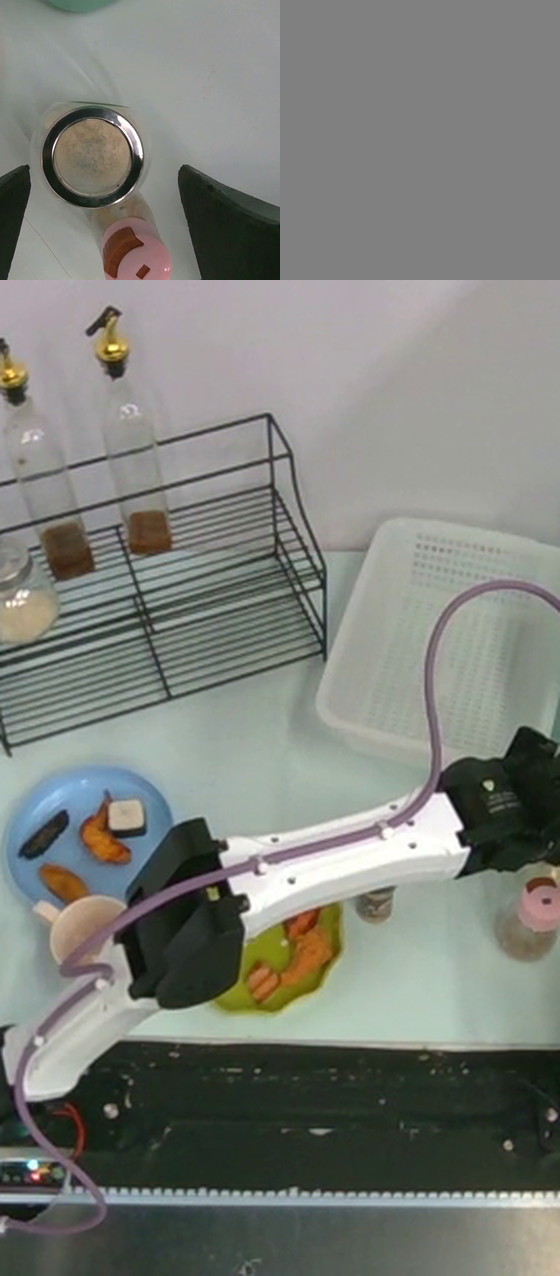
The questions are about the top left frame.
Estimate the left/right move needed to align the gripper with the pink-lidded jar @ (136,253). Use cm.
right by 2.1cm
